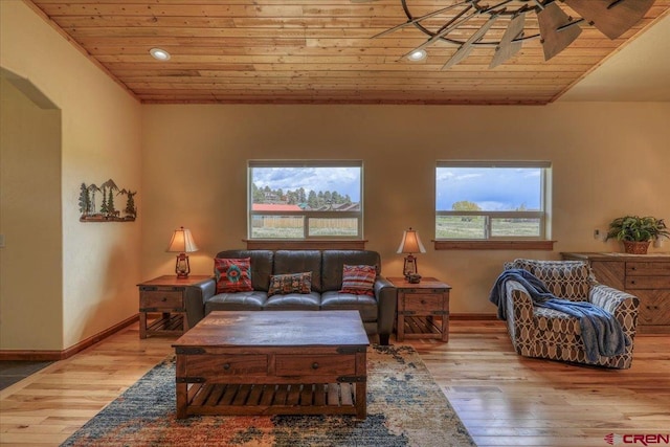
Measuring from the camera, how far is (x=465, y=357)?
3.28m

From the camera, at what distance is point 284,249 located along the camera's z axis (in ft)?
14.5

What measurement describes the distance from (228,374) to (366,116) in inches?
134

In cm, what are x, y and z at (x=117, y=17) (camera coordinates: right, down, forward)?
(-195, -185, 312)

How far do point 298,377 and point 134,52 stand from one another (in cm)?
353

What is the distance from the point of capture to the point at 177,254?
4496 mm

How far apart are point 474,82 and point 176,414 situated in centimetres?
431

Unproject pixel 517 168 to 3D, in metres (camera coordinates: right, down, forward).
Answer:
(2.38, -0.72, 4.52)

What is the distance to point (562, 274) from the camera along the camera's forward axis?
373 centimetres

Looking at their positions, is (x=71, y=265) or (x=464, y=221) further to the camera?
(x=464, y=221)

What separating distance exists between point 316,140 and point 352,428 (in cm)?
330

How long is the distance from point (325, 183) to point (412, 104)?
151cm

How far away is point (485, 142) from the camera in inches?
176

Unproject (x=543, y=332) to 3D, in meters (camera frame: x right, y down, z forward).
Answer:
(1.92, 1.00, 3.19)

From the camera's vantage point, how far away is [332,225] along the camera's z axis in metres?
4.55

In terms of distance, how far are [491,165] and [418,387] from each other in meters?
3.06

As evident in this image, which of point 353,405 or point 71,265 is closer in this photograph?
point 353,405

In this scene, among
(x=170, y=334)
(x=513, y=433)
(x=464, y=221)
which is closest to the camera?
(x=513, y=433)

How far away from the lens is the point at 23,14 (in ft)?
9.14

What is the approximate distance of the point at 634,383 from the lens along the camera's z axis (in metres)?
2.78

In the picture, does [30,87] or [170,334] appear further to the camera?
[170,334]

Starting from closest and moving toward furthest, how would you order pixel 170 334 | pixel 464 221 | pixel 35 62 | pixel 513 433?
pixel 513 433 < pixel 35 62 < pixel 170 334 < pixel 464 221

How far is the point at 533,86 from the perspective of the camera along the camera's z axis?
412 cm
